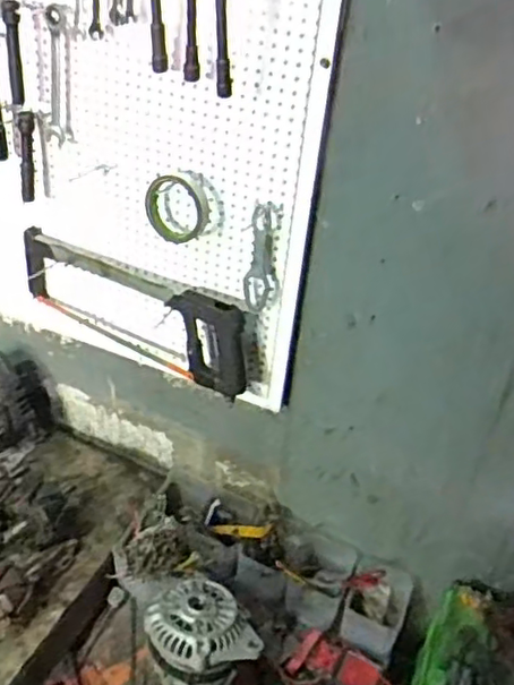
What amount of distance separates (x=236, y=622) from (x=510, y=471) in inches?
17.16

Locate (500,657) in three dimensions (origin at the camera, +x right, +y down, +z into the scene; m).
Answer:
(0.326, 0.421, 1.038)

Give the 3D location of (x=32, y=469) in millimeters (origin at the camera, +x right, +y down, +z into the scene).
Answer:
(-405, 222, 1280)

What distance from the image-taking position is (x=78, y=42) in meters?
0.88

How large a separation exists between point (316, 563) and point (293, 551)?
0.04 m

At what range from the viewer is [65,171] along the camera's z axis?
1025mm

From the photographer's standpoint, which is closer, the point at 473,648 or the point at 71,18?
the point at 71,18

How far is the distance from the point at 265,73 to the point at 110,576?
0.82 meters

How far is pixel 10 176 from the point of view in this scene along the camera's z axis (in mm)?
1059

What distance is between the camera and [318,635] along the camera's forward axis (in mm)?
1116

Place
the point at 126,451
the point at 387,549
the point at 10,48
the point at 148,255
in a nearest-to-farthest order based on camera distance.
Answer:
the point at 10,48 → the point at 148,255 → the point at 387,549 → the point at 126,451

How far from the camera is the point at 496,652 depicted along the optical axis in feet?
3.43

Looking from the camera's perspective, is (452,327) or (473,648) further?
(473,648)

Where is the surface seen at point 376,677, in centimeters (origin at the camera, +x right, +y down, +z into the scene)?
(16.6, 47.4, 108.6)

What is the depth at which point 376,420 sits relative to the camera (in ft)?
3.49

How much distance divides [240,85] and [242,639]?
0.75 metres

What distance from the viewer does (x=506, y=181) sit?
2.606 feet

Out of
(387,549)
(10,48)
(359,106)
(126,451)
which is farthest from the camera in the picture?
(126,451)

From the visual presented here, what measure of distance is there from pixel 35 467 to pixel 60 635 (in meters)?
0.31

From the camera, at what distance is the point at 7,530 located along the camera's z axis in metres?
1.14

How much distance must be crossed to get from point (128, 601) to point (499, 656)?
561 millimetres

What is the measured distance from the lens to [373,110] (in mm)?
813
